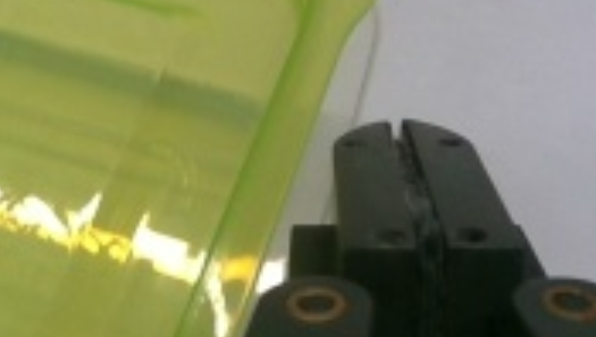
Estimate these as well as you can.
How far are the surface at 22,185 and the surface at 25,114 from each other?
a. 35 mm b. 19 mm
b
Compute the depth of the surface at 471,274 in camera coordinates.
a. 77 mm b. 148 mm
a
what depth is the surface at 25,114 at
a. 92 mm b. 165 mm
b
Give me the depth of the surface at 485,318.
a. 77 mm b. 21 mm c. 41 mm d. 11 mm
a
